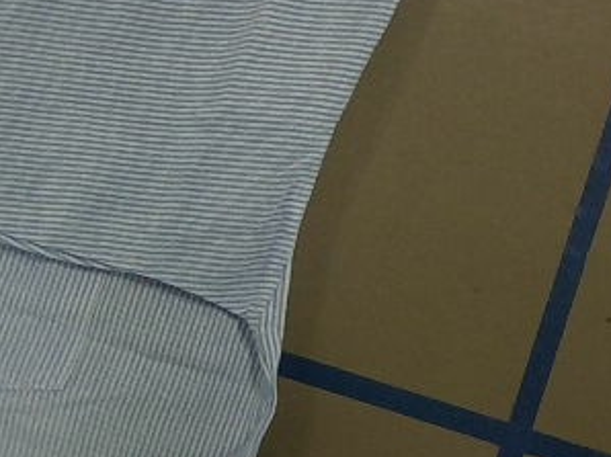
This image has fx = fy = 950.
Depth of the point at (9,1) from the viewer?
0.368 meters.

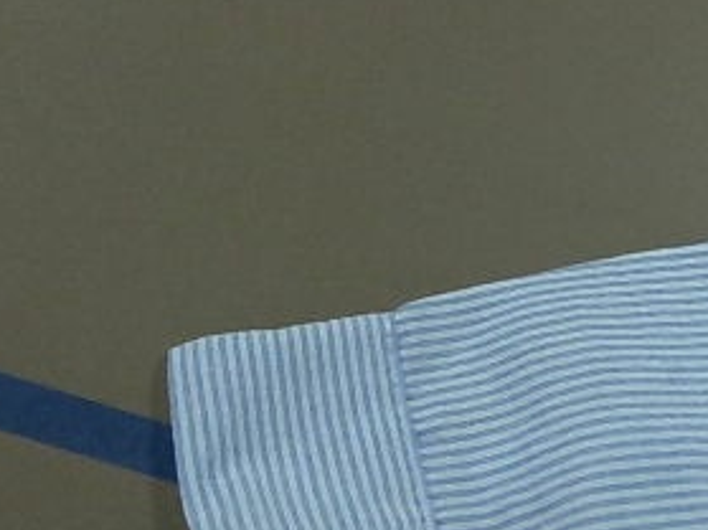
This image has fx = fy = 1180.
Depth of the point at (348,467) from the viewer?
0.224 meters.

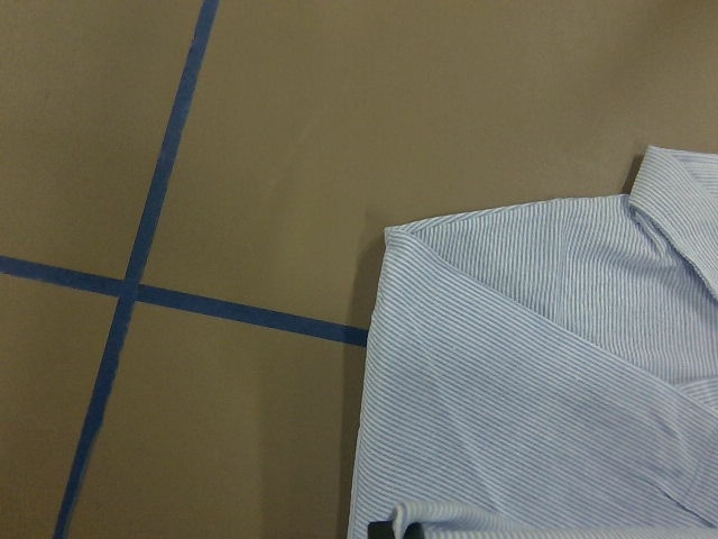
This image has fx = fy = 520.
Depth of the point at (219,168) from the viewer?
0.315 meters.

